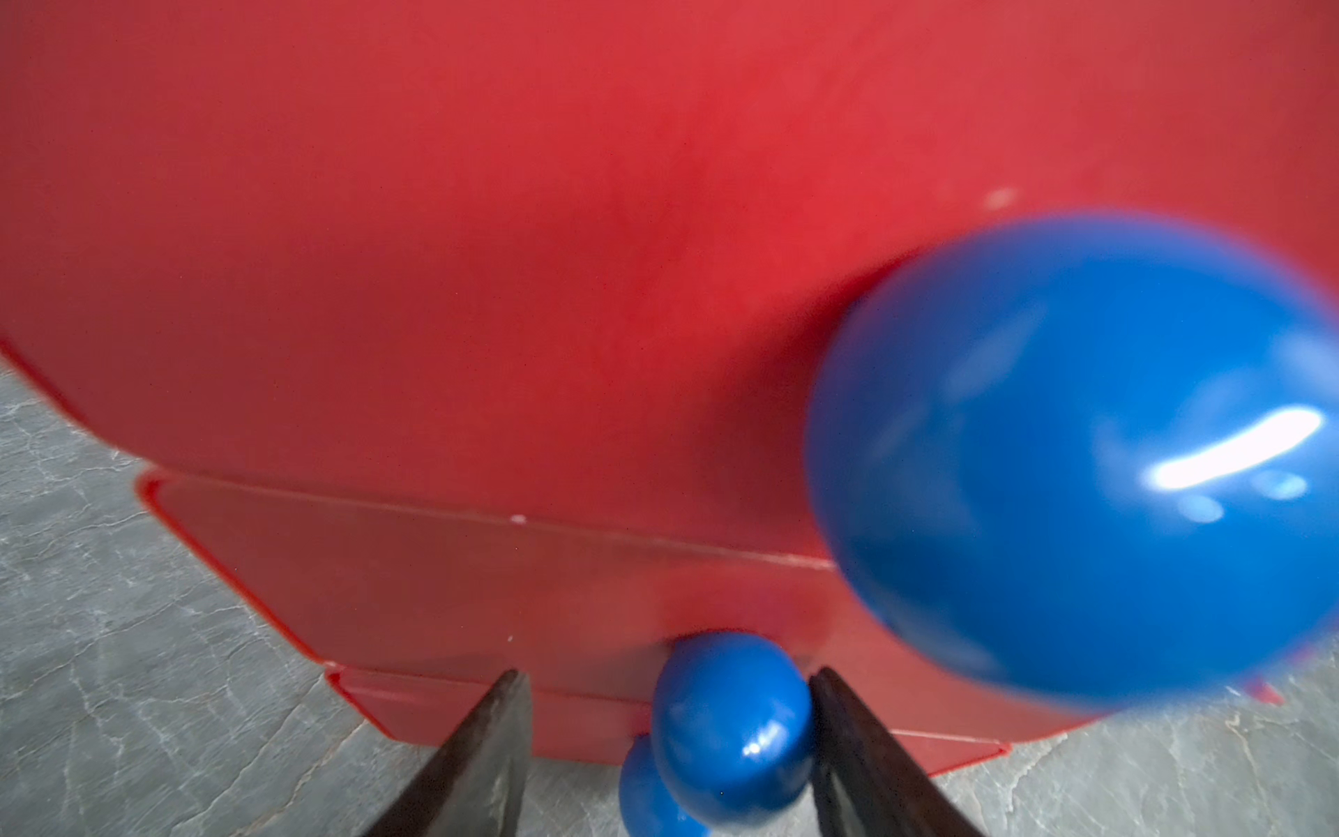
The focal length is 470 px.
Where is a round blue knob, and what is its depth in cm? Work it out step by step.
Pixel: (732, 710)
Edge pixels: (651, 729), (813, 729)
Size in pixels = 813 - 651 = 162 px
Actual size ≈ 2.8 cm
Distance from the camera = focal length × actual size / size in pixels = 470 × 2.8 / 162 = 8.1 cm
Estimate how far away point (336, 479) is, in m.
0.063
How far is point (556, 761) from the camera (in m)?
0.173
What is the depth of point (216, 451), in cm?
6.1
